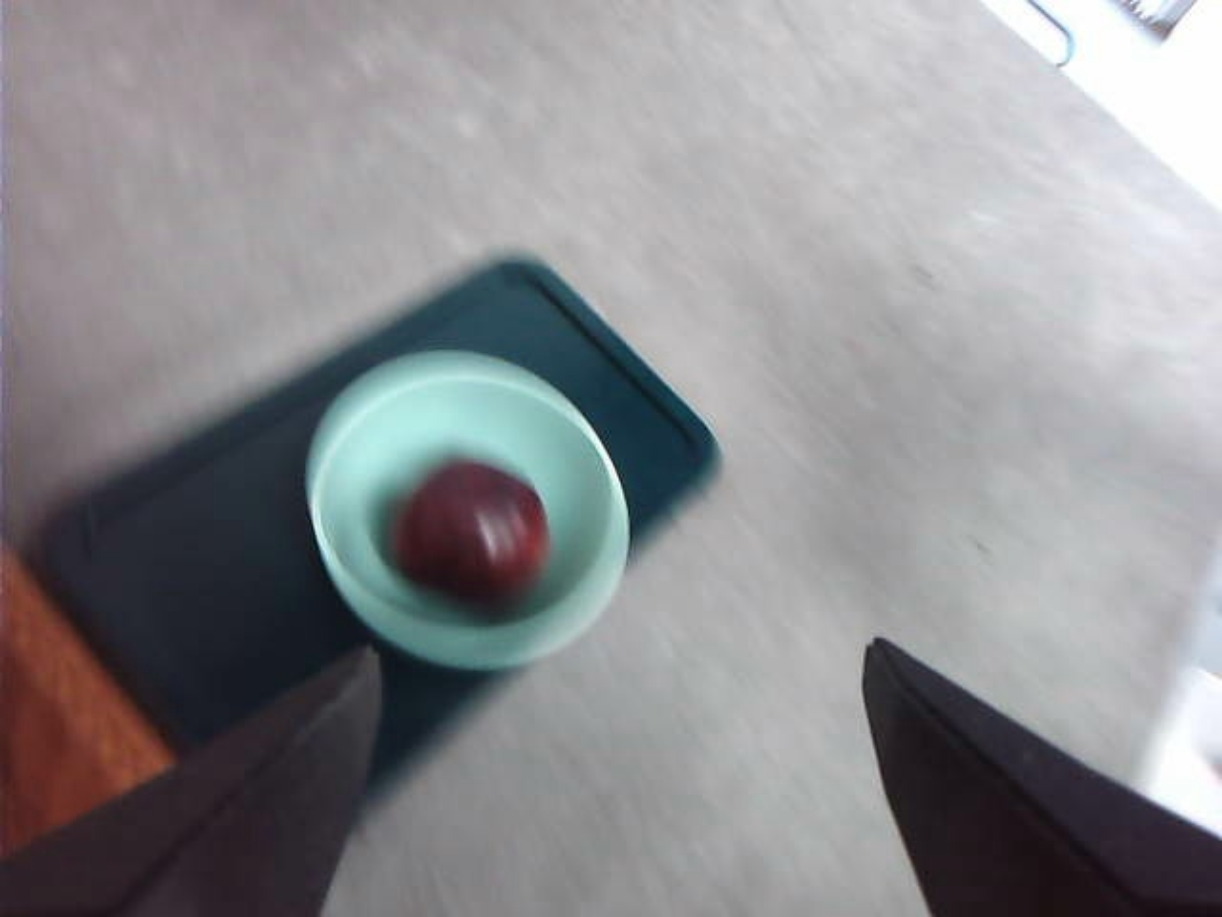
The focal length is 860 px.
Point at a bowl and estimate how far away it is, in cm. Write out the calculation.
Position in the image: (394, 430)
Edges: (330, 576), (600, 441)
Apparent size = sqrt((600 - 330)^2 + (576 - 441)^2) = 302 px
Actual size: about 12.1 cm
Distance from the camera = focal length * actual size / apparent size = 860 * 12.1 / 302 = 34.5 cm
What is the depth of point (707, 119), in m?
0.582
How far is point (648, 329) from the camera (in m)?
0.481
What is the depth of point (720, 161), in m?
0.567
